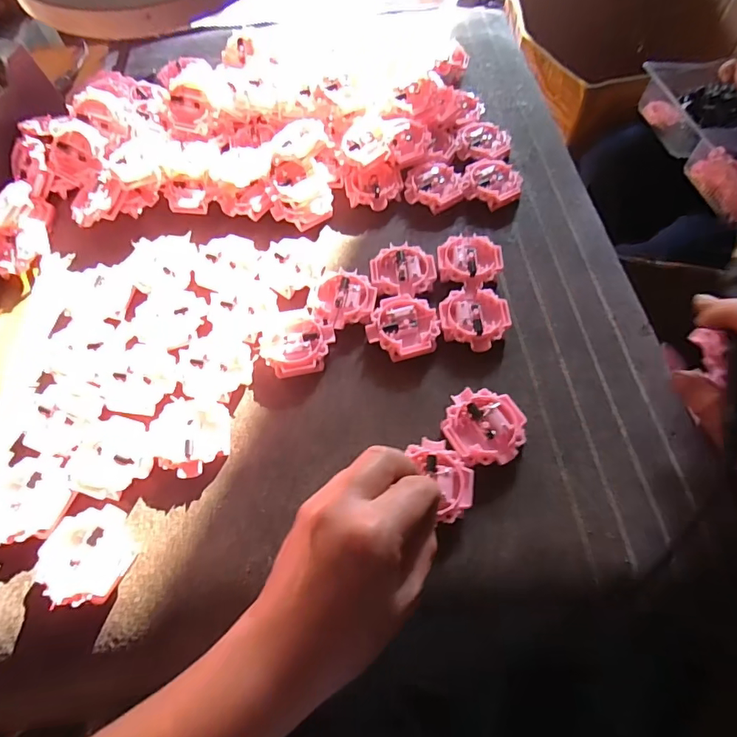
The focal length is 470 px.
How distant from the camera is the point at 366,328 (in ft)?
1.19

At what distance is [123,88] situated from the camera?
1.542ft

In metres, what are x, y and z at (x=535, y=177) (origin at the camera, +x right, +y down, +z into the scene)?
(0.161, -0.183, 0.454)

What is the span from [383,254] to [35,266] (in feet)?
1.01

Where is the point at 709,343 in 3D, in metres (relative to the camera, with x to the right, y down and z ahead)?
(0.258, -0.019, 0.357)

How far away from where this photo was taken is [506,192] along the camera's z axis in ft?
1.41

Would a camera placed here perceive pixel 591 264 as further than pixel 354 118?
No

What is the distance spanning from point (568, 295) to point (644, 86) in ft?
2.02

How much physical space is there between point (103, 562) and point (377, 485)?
17.8 cm

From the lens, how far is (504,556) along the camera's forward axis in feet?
0.95

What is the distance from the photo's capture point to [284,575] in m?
0.24

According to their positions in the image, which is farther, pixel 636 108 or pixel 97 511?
pixel 636 108

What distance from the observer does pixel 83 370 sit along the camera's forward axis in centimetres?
35.3

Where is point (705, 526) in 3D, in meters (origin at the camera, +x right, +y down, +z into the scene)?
(0.211, 0.099, 0.295)

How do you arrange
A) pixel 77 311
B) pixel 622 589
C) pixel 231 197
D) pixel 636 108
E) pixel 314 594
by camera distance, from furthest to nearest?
pixel 636 108
pixel 231 197
pixel 77 311
pixel 622 589
pixel 314 594

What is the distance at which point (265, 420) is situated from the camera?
13.39 inches

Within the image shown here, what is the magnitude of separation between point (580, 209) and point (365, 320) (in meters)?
0.23

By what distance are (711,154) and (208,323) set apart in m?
0.73

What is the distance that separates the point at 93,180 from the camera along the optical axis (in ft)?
1.45

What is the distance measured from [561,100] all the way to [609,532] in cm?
83.1

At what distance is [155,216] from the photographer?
17.46 inches

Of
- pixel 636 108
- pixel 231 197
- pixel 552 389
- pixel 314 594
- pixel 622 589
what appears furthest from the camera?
pixel 636 108
